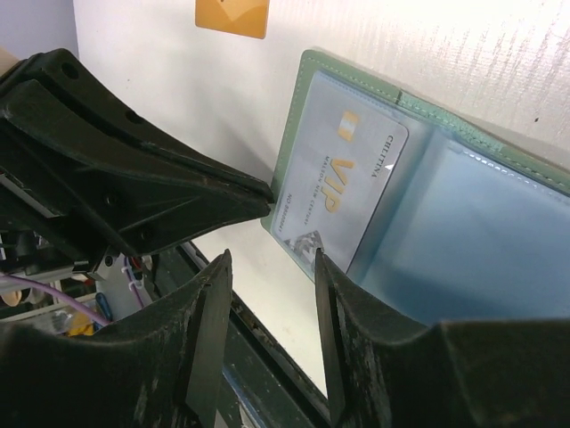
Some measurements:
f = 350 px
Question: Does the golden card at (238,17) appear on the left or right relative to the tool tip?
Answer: Left.

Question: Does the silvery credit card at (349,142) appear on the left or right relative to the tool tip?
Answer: Right.

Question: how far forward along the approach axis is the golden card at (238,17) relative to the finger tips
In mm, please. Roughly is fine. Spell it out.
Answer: One hundred forty-one millimetres.

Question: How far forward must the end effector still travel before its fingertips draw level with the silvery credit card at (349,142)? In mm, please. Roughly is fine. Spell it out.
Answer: Thirty-seven millimetres.

